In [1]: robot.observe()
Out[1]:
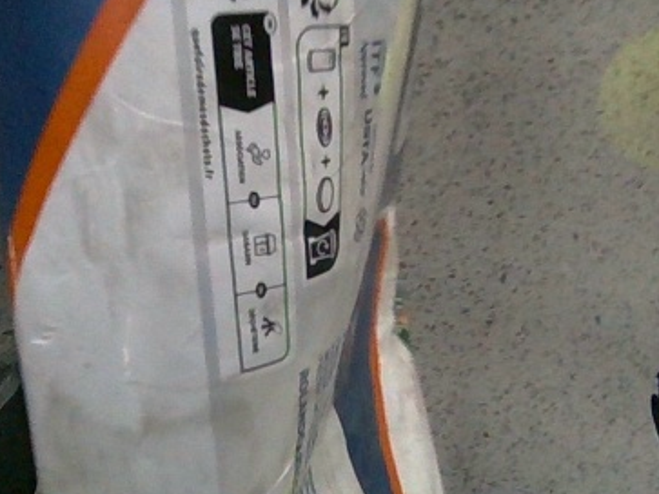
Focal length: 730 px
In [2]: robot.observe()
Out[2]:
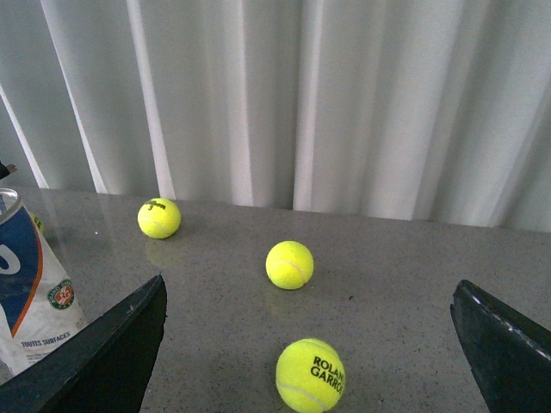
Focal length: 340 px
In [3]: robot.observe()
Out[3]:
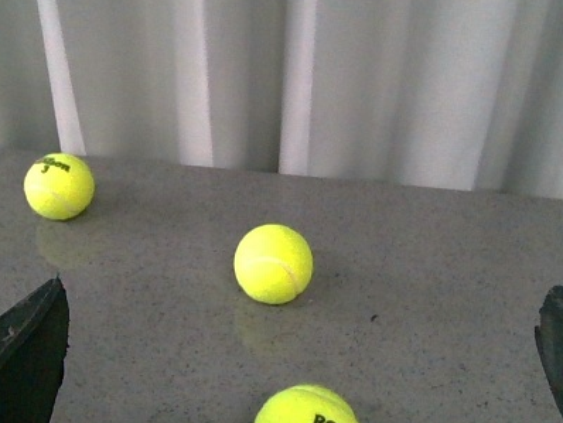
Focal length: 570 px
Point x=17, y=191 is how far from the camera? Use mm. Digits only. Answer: 625
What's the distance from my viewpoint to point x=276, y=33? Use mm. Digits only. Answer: 615
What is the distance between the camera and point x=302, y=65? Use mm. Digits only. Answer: 604
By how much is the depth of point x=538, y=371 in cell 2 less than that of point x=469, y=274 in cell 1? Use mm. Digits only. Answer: 150
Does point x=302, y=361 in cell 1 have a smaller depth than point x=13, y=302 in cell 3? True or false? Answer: True.
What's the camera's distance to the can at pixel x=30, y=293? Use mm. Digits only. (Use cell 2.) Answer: 248
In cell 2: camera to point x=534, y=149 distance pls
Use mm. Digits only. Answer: 590
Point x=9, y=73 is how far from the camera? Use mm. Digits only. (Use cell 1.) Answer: 65
